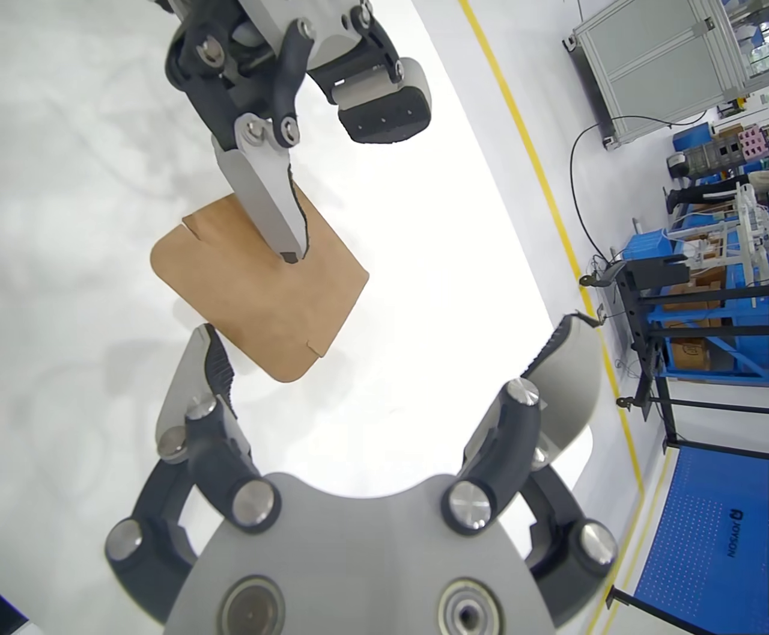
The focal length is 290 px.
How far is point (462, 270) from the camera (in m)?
0.350
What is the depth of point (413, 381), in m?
0.310
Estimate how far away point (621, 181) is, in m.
2.453
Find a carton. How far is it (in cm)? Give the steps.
Pixel: (240, 300)
Edges: (204, 207), (334, 338)
Size in pixels = sqrt((334 - 204)**2 + (338 - 207)**2) = 185 px
True size ~ 8.6 cm
Distance from the camera = focal length * true size / size in pixels = 290 * 8.6 / 185 = 13.5 cm
